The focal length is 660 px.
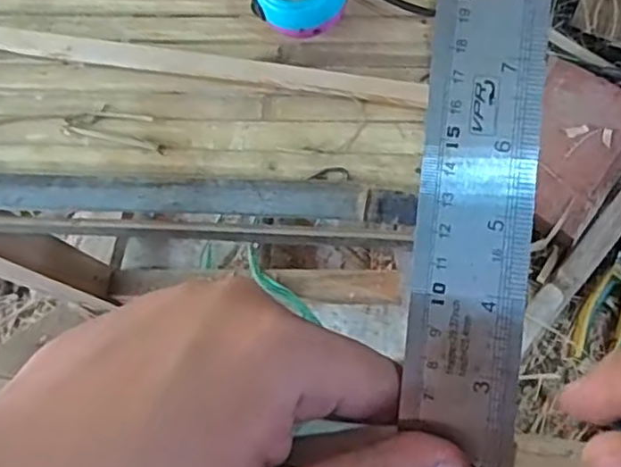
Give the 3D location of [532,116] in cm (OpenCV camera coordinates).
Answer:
(7.0, -3.7, 20.2)

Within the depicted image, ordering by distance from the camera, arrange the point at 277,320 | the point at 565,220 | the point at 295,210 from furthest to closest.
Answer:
1. the point at 565,220
2. the point at 295,210
3. the point at 277,320

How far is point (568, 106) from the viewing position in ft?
2.310

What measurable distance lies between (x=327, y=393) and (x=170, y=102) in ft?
0.963

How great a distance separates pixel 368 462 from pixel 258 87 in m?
0.284

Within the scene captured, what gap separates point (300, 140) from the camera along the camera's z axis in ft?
1.368

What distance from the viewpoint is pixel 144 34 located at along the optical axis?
449mm

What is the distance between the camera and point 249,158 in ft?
1.376

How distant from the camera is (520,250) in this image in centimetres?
20.3

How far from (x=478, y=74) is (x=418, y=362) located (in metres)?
0.093

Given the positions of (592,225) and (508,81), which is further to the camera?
(592,225)

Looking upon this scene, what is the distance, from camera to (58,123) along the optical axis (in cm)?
44.3

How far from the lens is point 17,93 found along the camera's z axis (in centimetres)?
45.1

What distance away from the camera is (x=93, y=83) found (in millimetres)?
452

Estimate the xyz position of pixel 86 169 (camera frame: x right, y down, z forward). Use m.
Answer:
(-0.139, -0.041, 0.429)

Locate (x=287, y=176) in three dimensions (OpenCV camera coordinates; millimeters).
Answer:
(-14, -36, 414)

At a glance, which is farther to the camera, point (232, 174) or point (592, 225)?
point (592, 225)

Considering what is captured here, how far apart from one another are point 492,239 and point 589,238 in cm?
55.0

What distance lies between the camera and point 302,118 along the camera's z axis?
1.383 ft

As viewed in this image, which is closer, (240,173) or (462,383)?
(462,383)

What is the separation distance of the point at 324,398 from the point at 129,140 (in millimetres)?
283

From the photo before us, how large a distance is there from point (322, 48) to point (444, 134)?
25.0 centimetres

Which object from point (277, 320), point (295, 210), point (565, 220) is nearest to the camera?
point (277, 320)
